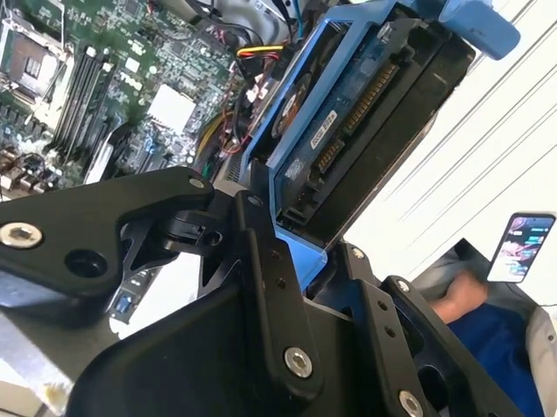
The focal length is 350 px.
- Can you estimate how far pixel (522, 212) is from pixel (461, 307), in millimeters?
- Measured point to point, pixel (461, 307) and pixel (522, 212) are 244 mm apart.
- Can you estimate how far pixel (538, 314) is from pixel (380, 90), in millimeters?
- Measured point to point, pixel (380, 90) and pixel (538, 314) are 927 mm apart.
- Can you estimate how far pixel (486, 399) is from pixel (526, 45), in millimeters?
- Measured point to point, pixel (526, 45) and pixel (486, 399) are 445 mm apart.
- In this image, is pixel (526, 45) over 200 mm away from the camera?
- yes
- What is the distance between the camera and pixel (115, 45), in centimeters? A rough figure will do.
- The depth of pixel (115, 45) is 38 cm.
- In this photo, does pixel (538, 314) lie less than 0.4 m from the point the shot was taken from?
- no
